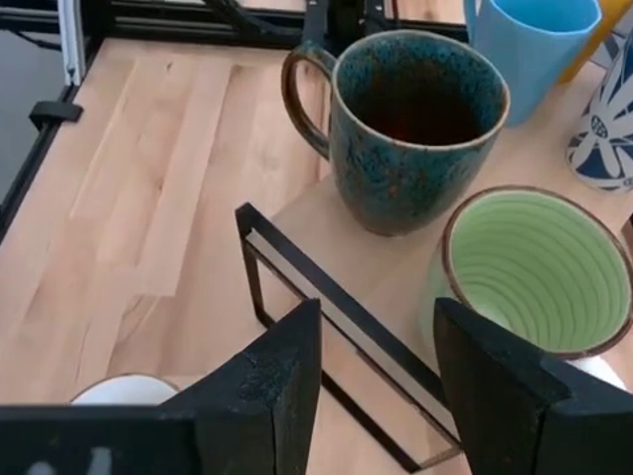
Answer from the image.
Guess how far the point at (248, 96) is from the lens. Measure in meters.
0.604

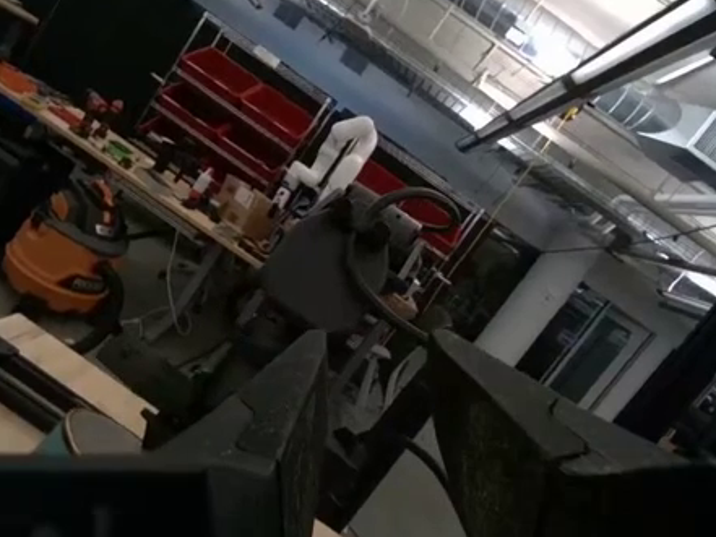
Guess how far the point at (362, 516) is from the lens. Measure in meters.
2.630

